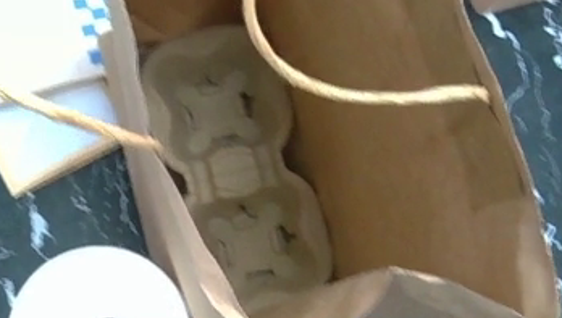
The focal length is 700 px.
[INFO] depth to the spot at pixel column 202, row 105 (cm): 54.7
[INFO] range to the spot at pixel column 247, row 142 (cm): 54.6
[INFO] the spot at pixel column 142, row 34 depth (from camera) (cm): 50.8
[INFO] camera range to the spot at pixel column 55, row 247 (cm): 51.7
[INFO] the spot at pixel column 217, row 165 depth (cm): 52.9
[INFO] viewer distance to the spot at pixel column 223, row 44 (cm): 53.0
